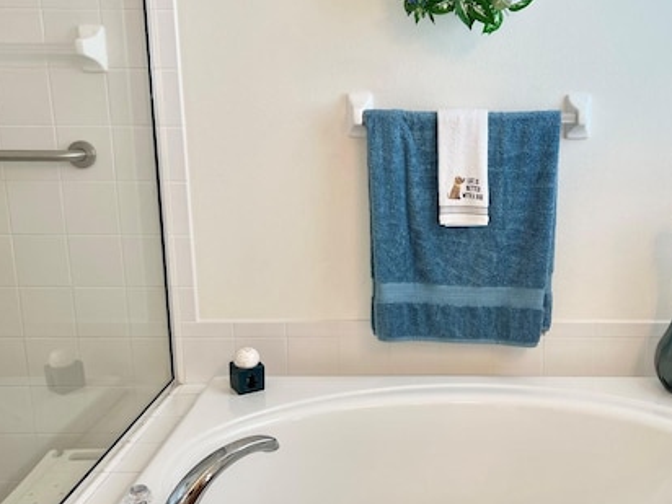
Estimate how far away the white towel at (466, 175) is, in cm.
190.5
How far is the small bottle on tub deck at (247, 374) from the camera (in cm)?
196.3
